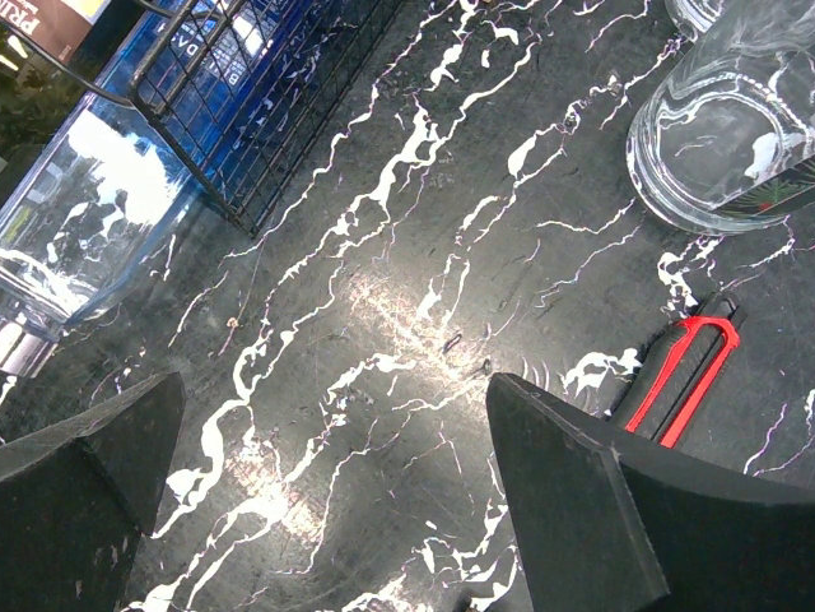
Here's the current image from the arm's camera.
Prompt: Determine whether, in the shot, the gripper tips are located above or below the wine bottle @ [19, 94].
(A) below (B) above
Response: A

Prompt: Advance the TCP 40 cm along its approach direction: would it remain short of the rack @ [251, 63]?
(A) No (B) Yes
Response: A

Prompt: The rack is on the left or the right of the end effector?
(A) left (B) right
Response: A

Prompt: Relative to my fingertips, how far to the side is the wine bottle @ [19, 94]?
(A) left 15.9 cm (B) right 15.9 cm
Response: A

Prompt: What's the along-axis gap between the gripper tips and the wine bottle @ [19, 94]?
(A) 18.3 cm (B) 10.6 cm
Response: A

